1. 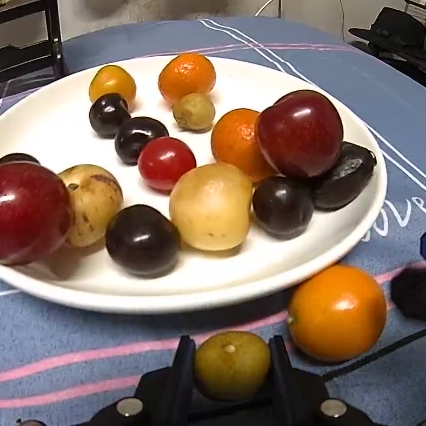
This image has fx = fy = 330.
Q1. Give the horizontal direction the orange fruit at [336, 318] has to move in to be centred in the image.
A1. left

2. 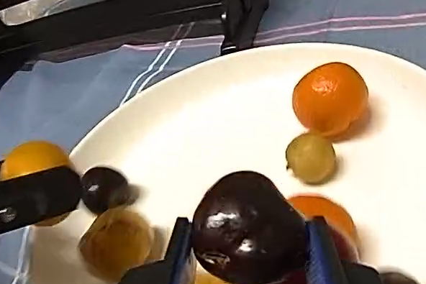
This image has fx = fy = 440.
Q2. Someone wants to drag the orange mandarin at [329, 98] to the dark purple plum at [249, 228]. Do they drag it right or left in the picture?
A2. left

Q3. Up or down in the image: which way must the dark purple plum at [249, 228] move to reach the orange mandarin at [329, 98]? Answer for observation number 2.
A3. up

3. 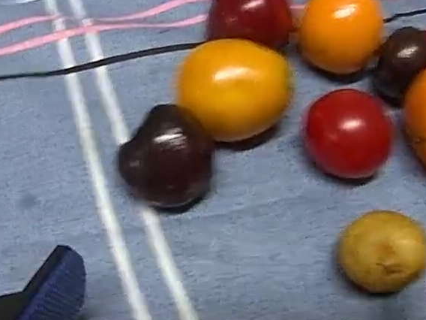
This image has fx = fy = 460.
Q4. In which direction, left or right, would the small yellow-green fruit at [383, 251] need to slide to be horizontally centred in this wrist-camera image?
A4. left

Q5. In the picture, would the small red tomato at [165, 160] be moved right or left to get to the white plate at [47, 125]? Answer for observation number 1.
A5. left

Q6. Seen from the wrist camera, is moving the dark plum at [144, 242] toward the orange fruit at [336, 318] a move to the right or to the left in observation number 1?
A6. right

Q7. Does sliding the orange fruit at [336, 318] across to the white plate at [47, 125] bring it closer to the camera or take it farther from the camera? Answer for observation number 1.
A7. farther

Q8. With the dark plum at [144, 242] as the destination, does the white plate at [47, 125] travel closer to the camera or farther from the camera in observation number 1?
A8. closer

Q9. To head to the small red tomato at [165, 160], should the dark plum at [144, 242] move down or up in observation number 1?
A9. up

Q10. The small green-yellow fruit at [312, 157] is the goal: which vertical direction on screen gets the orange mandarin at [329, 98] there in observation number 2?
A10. down

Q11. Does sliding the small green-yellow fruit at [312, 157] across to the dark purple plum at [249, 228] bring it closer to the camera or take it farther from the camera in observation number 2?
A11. closer

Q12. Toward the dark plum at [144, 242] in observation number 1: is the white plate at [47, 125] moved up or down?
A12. down

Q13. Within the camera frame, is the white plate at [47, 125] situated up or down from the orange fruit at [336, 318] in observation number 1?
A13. up

